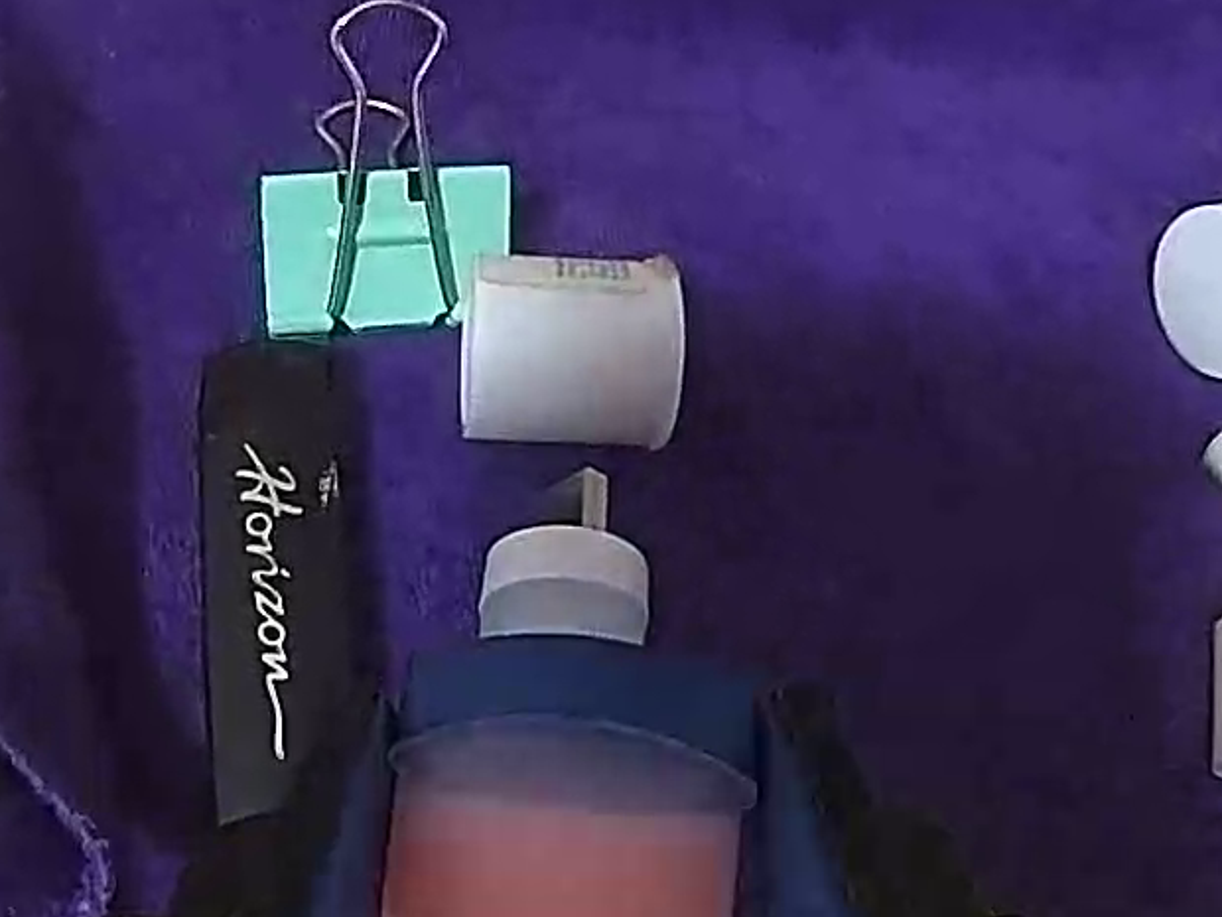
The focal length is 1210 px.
Which side of the mint binder clip, left or right in the camera view, faces away from the white roll?
=> left
To swap the places of the white roll and the mint binder clip, which way in the image must the mint binder clip move, right or left?
=> right
Moving your eyes upward from the bottom of the picture, which do you hit first: the white roll or the black tag at pixel [269, 586]?
=> the black tag
With the camera turning leftward, would whatever is at the centre of the current view leave the shot earlier or later than the black tag at pixel [269, 586]?
=> earlier
Judging sizes from this photo as if everything were the same distance away, would you underestimate or overestimate the size of the white roll relative to the small pink bottle at pixel [558, 872]?
=> underestimate
Considering only the small pink bottle at pixel [558, 872] and the mint binder clip, is the small pink bottle at pixel [558, 872] in the foreground or the background?
=> the foreground
